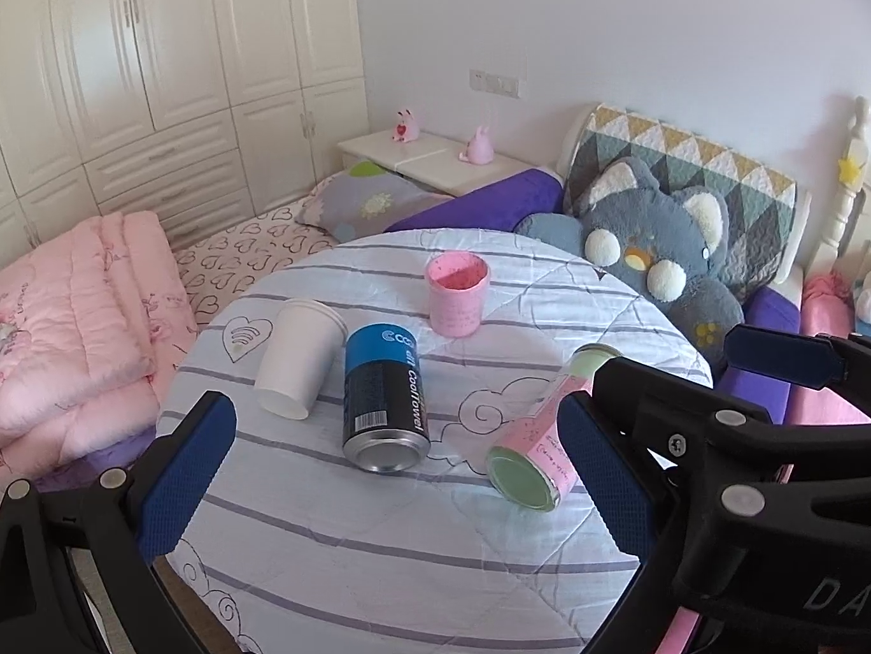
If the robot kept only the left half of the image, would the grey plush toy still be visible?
no
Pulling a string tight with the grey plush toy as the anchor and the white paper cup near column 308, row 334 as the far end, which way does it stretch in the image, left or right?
left
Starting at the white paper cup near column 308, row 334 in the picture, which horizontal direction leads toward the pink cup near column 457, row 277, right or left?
right
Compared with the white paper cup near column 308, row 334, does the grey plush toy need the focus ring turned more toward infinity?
yes
